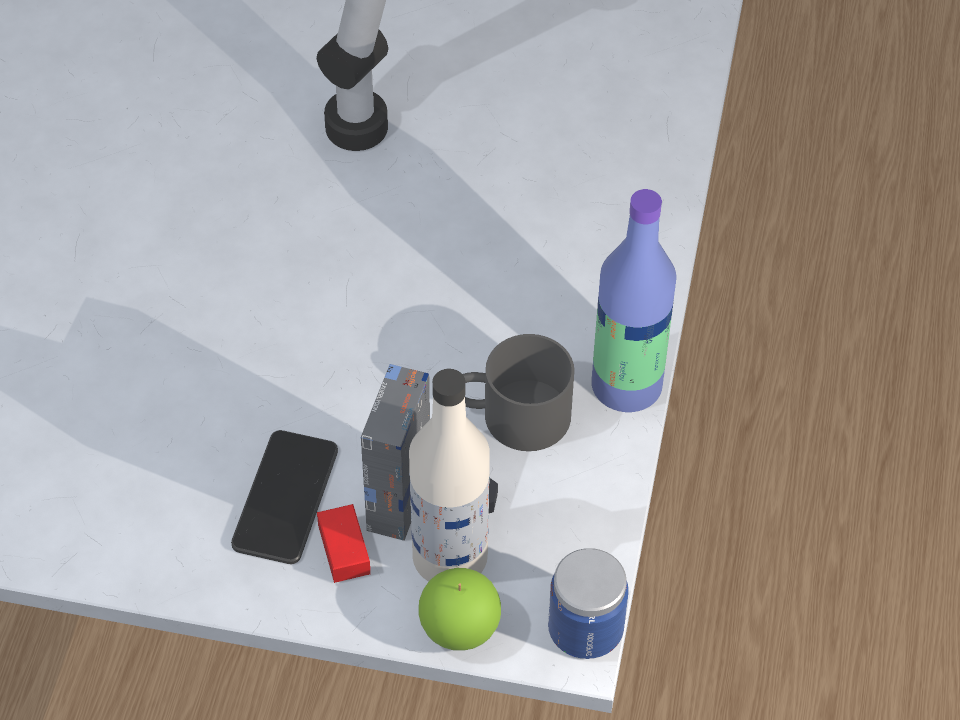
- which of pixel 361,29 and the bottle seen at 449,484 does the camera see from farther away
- pixel 361,29
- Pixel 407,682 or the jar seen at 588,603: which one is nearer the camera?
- the jar seen at 588,603
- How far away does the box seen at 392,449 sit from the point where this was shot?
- 2.12 m
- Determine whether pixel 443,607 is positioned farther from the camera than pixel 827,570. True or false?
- false
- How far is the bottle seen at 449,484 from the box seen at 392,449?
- 0.08 m
